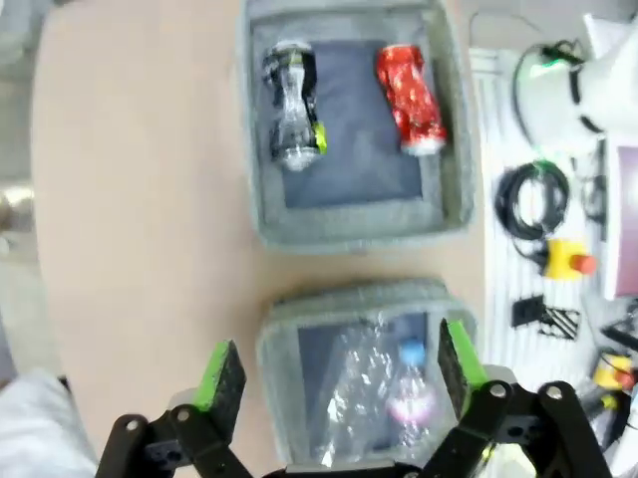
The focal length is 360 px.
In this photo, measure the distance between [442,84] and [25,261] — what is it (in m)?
1.633

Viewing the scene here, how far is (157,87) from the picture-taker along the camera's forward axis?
38.2 cm

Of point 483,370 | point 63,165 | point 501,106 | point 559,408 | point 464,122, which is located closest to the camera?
point 559,408

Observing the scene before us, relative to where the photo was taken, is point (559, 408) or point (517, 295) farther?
point (517, 295)

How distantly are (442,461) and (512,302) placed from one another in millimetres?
635

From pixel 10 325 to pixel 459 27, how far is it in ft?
6.332

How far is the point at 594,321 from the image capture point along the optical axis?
616 mm

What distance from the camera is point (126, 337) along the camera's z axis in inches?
16.17

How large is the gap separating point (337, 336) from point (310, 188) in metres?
0.177

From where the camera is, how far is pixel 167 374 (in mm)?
421

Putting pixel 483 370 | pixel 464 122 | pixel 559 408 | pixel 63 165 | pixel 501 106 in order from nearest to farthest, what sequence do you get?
pixel 559 408 < pixel 483 370 < pixel 464 122 < pixel 63 165 < pixel 501 106

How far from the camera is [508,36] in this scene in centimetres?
56.6

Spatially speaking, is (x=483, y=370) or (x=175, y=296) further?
(x=175, y=296)

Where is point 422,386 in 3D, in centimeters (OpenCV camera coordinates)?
(12.5, 17.2, 40.3)

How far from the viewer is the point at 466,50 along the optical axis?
16.14 inches

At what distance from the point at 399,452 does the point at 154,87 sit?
1.903 feet

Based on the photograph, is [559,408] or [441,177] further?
[441,177]

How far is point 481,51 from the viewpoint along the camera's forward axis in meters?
0.548

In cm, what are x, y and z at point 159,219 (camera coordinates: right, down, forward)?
(-18.8, -2.9, 40.0)

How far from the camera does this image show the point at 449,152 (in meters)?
0.381

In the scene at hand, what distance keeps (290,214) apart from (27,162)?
4.667 feet

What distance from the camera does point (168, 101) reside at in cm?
38.6

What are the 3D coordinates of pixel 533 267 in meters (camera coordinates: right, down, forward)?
(0.404, 0.043, 0.599)
